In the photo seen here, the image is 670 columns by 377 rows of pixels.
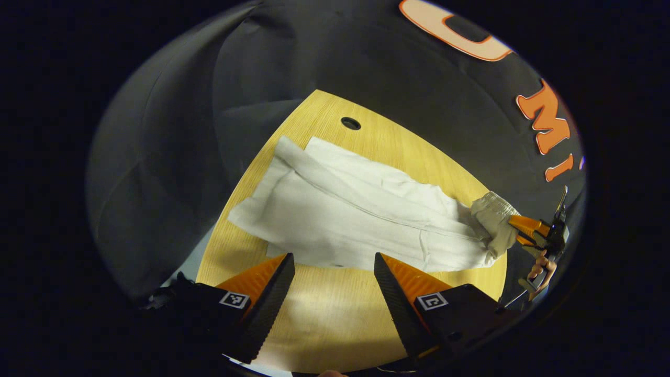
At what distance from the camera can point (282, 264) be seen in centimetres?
12.1

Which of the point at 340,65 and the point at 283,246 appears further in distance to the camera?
the point at 340,65

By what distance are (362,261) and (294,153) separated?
220mm

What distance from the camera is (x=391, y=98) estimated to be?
42.8 centimetres

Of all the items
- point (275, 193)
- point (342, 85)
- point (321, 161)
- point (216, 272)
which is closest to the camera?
point (216, 272)

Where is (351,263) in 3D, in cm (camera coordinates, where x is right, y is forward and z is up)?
(2.3, 21.1, -11.3)

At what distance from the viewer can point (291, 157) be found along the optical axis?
0.268 meters

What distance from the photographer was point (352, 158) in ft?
1.083

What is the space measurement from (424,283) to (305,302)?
158mm

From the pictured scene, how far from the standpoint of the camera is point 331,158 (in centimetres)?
32.0

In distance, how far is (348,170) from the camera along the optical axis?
315 mm

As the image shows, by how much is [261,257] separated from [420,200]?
331mm

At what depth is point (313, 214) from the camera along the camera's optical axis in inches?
9.36

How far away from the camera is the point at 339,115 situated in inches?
16.70

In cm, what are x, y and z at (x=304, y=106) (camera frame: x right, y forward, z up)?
(-8.3, 39.8, 26.4)

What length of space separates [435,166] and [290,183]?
1.461ft

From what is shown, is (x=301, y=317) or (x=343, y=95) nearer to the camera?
(x=301, y=317)

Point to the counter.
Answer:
(335,319)
